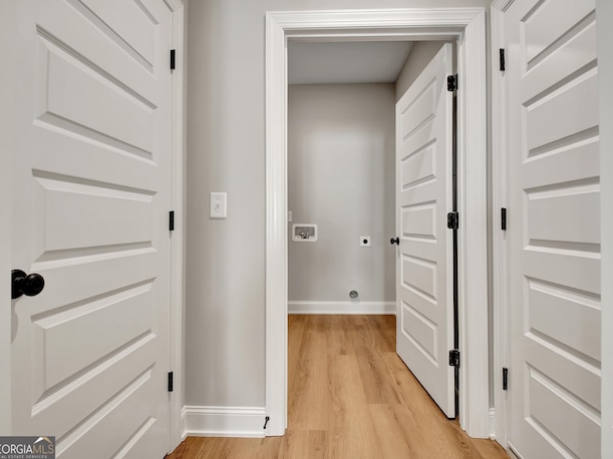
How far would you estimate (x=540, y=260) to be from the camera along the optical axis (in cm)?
117

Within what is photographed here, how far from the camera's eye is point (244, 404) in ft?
4.89

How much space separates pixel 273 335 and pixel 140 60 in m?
1.27

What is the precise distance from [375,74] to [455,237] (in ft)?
7.87

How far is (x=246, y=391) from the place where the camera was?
4.89 ft

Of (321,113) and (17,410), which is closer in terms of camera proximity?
(17,410)

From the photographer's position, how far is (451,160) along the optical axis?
1.59 metres

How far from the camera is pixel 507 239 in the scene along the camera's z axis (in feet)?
4.54

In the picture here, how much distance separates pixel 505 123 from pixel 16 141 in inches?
67.6

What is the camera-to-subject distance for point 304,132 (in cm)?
352

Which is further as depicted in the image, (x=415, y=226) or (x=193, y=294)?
(x=415, y=226)

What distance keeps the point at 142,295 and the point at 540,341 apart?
5.04 feet

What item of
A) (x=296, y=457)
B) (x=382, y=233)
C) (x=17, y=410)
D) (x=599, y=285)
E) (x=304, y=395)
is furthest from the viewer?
(x=382, y=233)

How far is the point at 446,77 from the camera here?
160cm

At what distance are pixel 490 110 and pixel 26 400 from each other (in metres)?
1.97

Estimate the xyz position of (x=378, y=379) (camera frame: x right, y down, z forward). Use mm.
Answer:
(476, 987, 2015)

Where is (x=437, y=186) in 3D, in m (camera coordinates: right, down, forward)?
(0.73, -0.24, 1.70)

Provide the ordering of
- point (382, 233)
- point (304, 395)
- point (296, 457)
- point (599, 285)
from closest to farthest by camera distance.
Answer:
1. point (599, 285)
2. point (296, 457)
3. point (304, 395)
4. point (382, 233)

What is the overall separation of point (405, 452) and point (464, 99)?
5.46 ft

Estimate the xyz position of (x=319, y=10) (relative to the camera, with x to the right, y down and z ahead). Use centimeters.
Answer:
(6, -107, 150)

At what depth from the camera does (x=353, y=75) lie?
331 cm

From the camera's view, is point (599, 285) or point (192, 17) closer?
point (599, 285)

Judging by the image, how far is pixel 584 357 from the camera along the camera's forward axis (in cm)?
97
